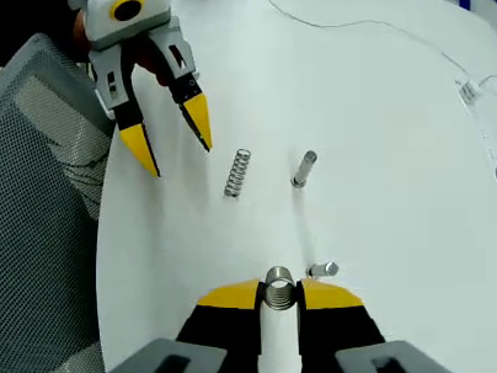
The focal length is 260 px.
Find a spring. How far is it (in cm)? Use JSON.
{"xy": [234, 184], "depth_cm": 26.7}
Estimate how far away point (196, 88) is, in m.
0.209
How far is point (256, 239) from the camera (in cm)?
24.7
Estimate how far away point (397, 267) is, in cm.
24.9
